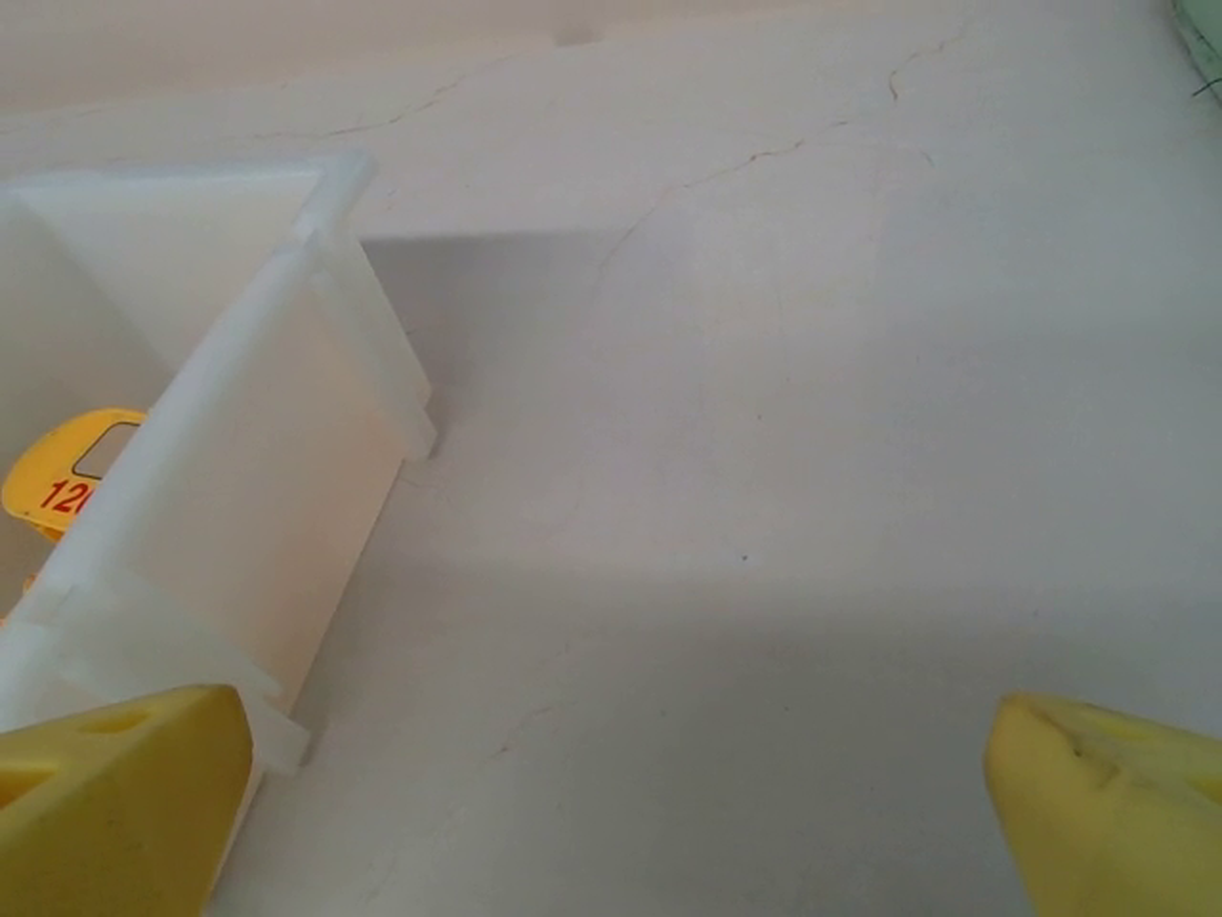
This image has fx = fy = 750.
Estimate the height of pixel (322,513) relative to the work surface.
around 0.027 meters

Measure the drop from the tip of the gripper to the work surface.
around 0.069 meters

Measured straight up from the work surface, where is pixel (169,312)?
around 0.047 meters

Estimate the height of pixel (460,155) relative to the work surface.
around 0.000 meters

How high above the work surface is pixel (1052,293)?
around 0.000 meters

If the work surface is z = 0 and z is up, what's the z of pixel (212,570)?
around 0.051 meters

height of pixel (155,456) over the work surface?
around 0.076 meters

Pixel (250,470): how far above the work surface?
around 0.056 meters

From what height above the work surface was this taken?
around 0.162 meters

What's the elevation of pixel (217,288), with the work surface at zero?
around 0.054 meters

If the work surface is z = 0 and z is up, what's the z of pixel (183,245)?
around 0.066 meters

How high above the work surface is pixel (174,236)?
around 0.069 meters

